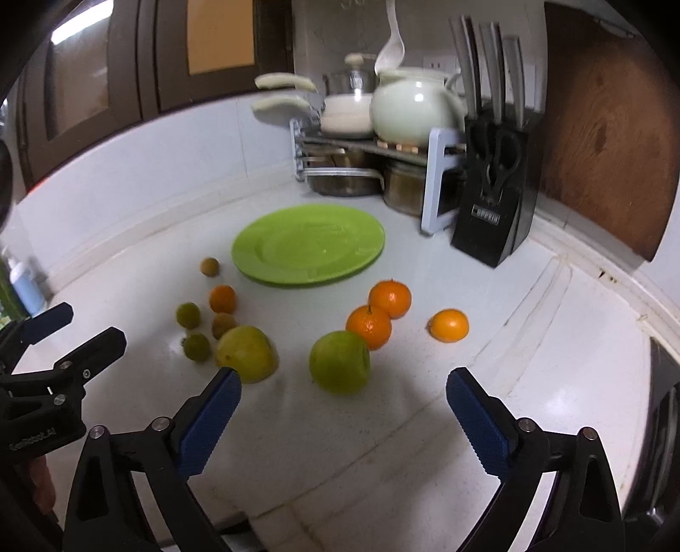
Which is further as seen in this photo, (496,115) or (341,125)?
(341,125)

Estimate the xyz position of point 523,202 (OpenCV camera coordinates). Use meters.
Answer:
(0.240, -0.119, 0.275)

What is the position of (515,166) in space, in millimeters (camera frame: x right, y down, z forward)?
(194, -142, 224)

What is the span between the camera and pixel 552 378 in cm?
19.1

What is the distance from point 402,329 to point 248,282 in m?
0.197

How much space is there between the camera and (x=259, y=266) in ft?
1.057

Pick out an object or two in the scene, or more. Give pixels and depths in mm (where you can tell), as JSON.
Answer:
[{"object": "blue bottle", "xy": [26, 285]}, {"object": "green plate", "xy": [308, 249], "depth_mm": 368}, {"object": "green apple", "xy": [339, 361], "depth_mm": 181}]

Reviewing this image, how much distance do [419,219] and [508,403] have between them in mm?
348

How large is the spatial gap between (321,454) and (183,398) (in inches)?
5.37

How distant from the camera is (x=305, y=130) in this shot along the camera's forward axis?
0.535 m

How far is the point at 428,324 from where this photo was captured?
10.19 inches

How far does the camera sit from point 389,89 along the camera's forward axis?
0.297 meters

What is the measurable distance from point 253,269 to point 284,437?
20.7 cm

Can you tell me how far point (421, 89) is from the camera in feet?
0.902

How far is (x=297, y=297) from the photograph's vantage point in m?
0.296

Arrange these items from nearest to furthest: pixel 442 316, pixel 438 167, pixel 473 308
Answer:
pixel 442 316 < pixel 473 308 < pixel 438 167

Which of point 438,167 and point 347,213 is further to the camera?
point 347,213

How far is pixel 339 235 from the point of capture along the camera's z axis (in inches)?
15.48
